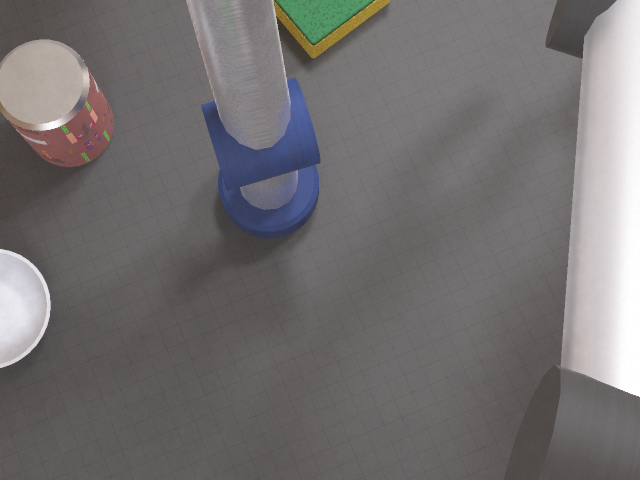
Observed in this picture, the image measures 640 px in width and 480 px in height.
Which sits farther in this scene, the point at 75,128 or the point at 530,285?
the point at 530,285

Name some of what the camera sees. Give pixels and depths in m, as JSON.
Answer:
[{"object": "can", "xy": [55, 103], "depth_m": 0.816}]

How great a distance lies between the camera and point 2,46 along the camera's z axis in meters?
0.942

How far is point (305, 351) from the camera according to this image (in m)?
0.889

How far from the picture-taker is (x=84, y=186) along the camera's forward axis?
0.916 metres

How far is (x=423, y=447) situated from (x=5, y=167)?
0.425 meters

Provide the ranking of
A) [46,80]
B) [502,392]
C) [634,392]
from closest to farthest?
[634,392] → [46,80] → [502,392]

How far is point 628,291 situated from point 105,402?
532 millimetres

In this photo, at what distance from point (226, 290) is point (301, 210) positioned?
9.4cm

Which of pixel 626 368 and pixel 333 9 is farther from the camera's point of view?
pixel 333 9

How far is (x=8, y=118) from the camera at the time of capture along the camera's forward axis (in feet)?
2.680

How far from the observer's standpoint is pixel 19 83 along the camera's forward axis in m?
0.819

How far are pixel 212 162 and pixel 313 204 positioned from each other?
0.336ft

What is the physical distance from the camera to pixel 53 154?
0.879 m

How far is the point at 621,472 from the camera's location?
1.316 ft

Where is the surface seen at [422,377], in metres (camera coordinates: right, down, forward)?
(0.085, 0.113, 0.885)

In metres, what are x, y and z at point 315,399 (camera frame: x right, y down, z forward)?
(-0.004, 0.131, 0.881)

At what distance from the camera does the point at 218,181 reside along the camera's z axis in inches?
34.86
